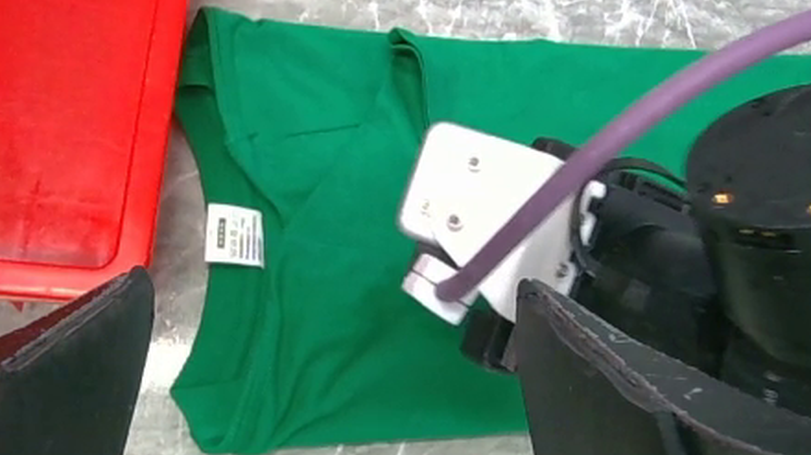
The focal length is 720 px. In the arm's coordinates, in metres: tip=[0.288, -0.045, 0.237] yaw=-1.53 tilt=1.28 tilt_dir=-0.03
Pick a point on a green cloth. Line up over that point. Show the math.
Green cloth: at (303, 120)
Going straight down, the gripper lands at: (237, 411)
Offset right in the image ≈ 0.024 m
Offset up in the image ≈ 0.156 m
Image right, in the arm's axes = (cos(yaw), sin(yaw)) = (cos(-1.53), sin(-1.53)) = (0.041, -0.999)
Image up, in the arm's axes = (-sin(yaw), cos(yaw)) = (0.999, 0.041)
Move = offset right × image right + offset up × image up = 0.024 × (0.041, -0.999) + 0.156 × (0.999, 0.041) = (0.157, -0.018) m
Goal = tip + move = (0.288, -0.045) + (0.157, -0.018) = (0.445, -0.063) m
Length of the move = √(0.157² + (-0.018)²) = 0.158 m
Lined up before moving (within 0.02 m)? 0.158 ≥ 0.02, so no
